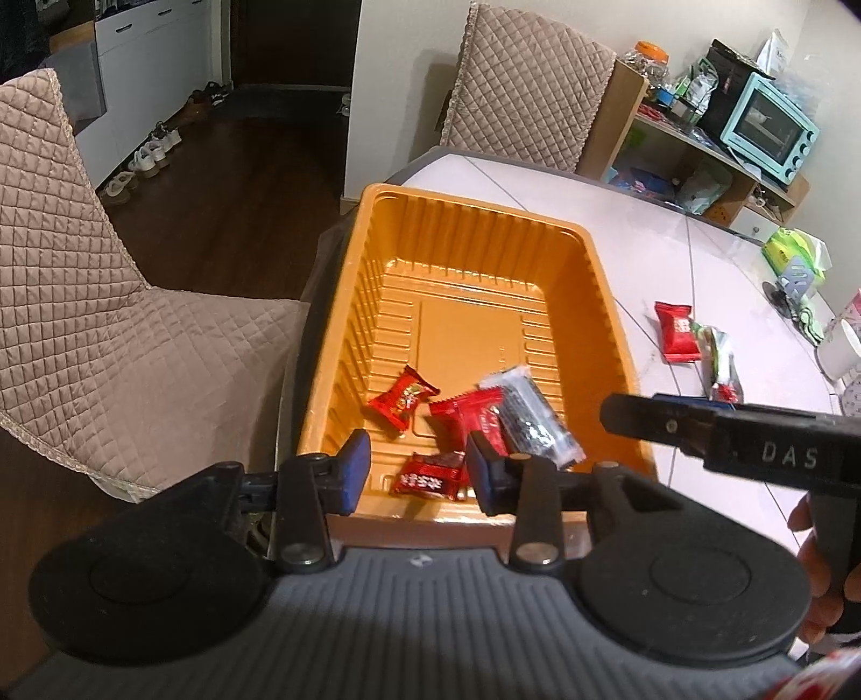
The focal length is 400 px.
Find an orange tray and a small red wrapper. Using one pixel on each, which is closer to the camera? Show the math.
Orange tray: pixel (458, 290), depth ≈ 37.1 cm
Small red wrapper: pixel (396, 404), depth ≈ 27.5 cm
Depths: 27.5 < 37.1
Closer: small red wrapper
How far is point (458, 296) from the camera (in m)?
0.367
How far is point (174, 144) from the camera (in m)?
1.748
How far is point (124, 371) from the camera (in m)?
0.591
